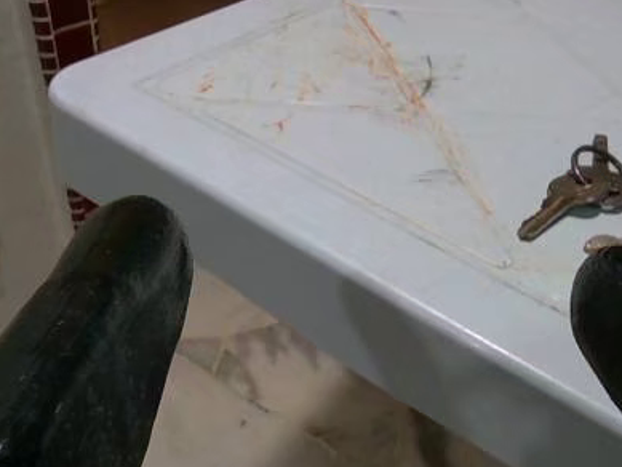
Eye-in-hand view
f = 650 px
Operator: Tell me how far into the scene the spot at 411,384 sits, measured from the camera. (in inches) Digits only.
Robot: 7.9
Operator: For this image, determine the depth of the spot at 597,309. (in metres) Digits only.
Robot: 0.095
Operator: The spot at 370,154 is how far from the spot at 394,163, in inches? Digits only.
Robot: 0.4
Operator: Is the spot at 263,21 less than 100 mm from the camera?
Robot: Nope
